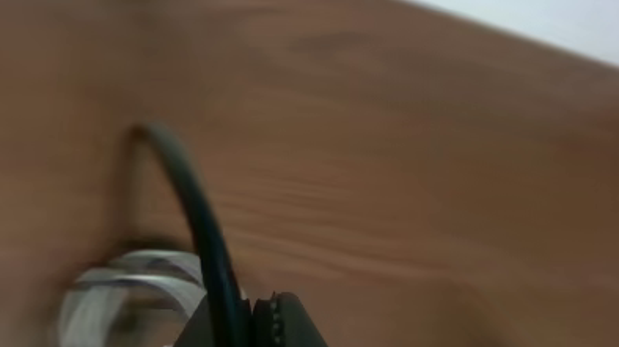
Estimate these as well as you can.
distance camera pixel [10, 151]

38.5 cm

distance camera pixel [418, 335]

53.9 cm

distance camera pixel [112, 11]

45.6 cm

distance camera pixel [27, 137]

39.4 cm

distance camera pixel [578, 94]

79.3 cm

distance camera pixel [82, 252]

39.6 cm

